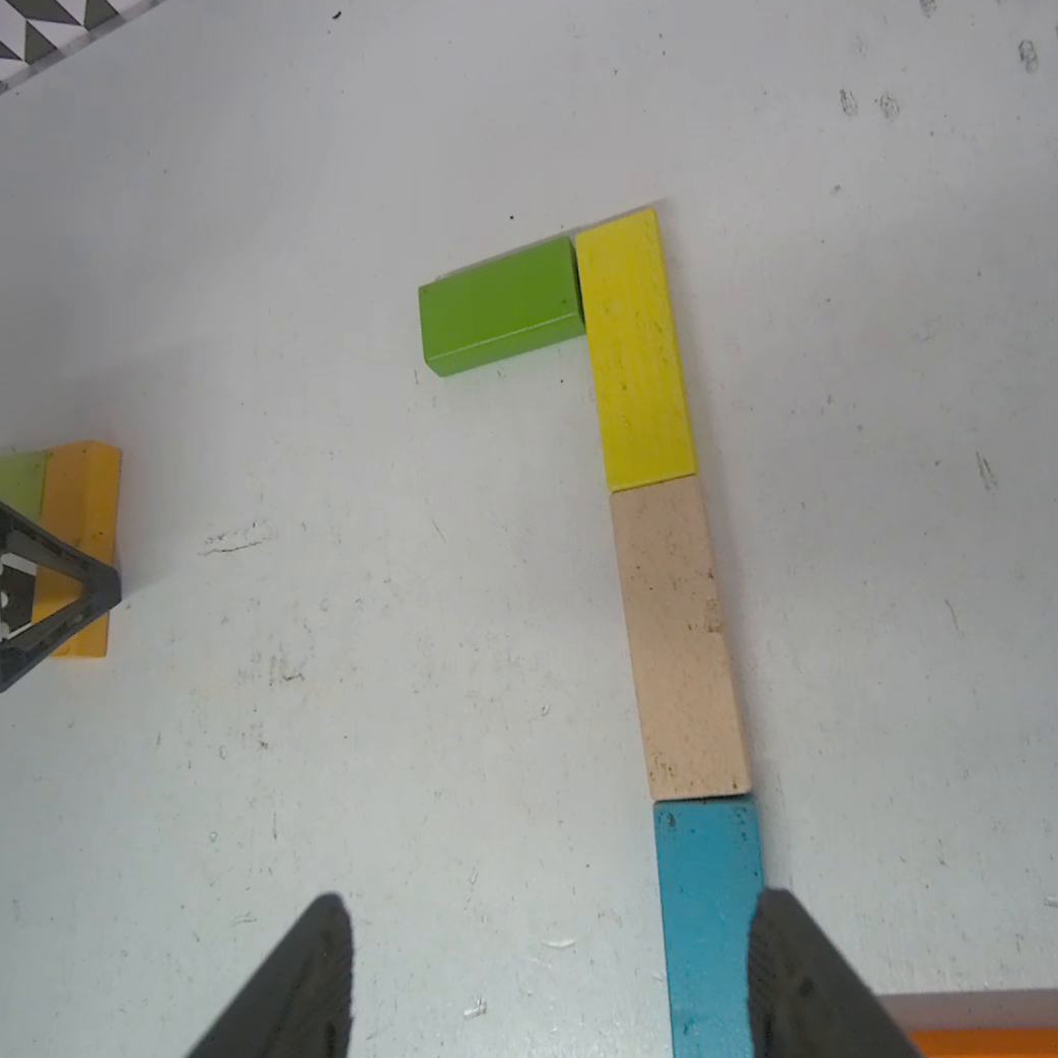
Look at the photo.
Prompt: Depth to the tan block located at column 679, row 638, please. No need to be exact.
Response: Around 20 cm.

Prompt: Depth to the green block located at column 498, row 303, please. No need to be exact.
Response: Around 24 cm.

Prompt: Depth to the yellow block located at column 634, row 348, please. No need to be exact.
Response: Around 22 cm.

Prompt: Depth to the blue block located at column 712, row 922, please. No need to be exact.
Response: Around 19 cm.

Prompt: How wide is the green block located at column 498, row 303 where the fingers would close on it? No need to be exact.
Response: Around 3 cm.

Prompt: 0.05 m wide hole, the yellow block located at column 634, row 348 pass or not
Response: Yes.

